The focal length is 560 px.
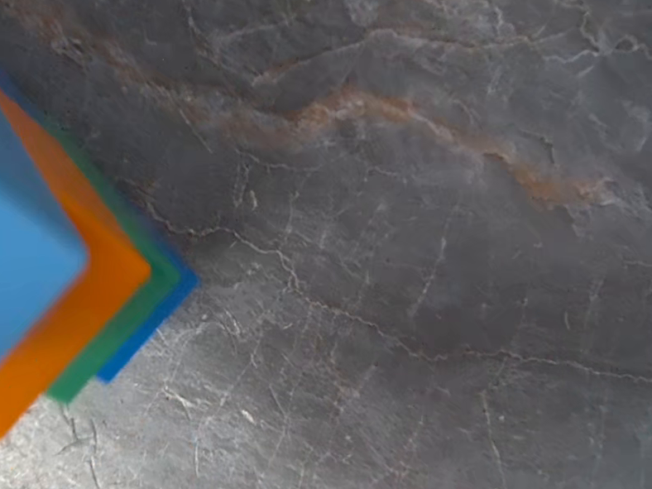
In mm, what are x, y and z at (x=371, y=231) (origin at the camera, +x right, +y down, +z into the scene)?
(11, -3, 155)

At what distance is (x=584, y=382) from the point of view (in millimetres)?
170

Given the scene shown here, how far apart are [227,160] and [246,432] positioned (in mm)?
70

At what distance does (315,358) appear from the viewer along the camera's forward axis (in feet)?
0.51

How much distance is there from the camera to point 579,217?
166mm

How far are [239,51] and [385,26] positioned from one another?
0.04 m

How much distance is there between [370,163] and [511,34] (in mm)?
48

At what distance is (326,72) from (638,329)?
11.0 centimetres

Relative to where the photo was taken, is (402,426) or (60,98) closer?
(60,98)

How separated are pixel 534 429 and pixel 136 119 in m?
0.14

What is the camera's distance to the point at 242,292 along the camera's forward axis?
0.15 m

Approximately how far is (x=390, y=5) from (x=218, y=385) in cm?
10.4

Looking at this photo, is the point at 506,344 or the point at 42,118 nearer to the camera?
the point at 42,118

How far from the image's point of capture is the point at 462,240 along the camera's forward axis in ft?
0.53

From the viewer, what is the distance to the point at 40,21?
5.35 inches

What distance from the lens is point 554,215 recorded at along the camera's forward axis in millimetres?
165

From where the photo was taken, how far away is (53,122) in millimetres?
135

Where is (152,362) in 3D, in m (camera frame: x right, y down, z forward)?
(-0.048, 0.030, 0.146)

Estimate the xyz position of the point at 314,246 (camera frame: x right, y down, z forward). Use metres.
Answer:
(-0.005, 0.001, 0.153)

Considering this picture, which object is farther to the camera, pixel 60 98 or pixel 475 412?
pixel 475 412

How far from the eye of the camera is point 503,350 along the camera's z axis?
164 mm
